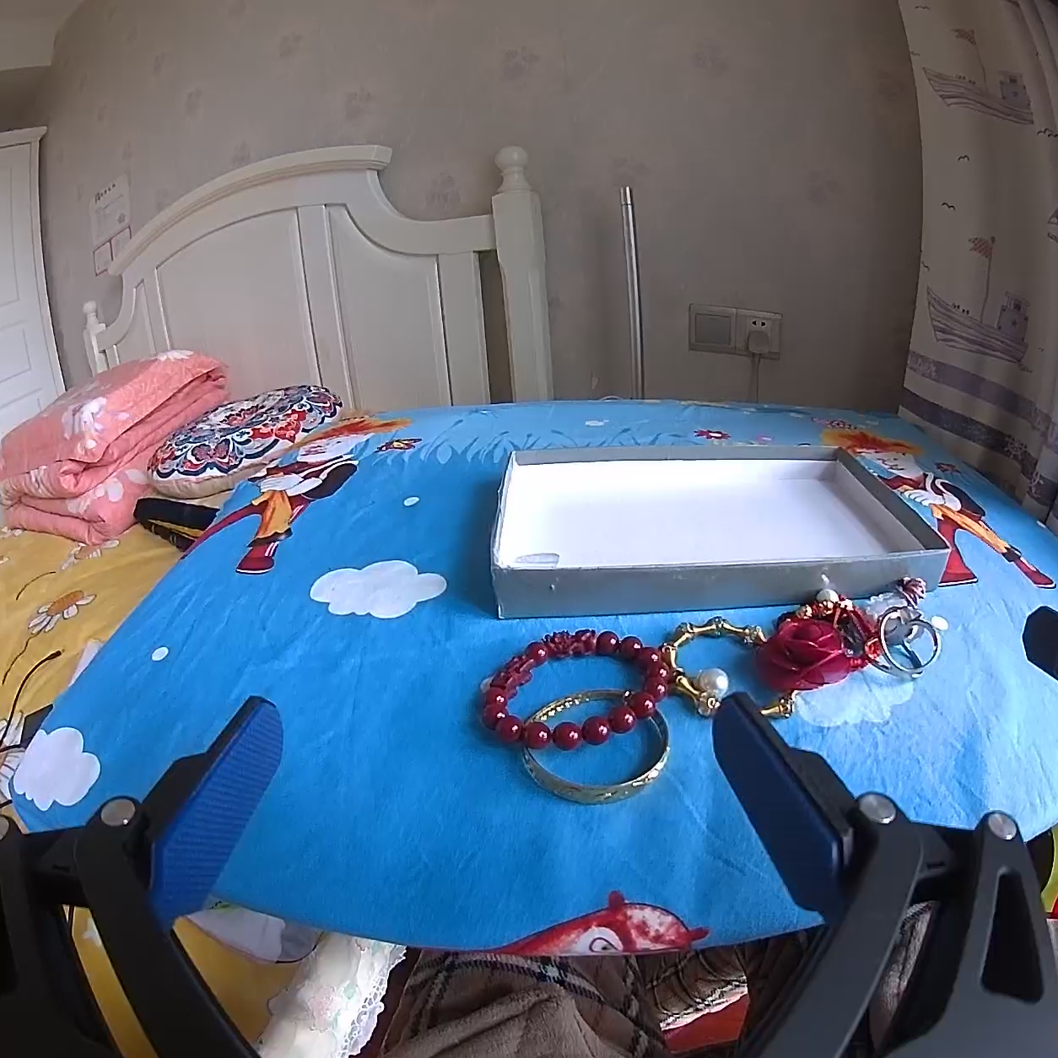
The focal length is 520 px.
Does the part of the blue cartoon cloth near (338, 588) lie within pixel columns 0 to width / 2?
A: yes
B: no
A: yes

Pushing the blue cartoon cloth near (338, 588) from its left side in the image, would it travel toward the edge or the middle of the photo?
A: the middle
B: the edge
A: the middle

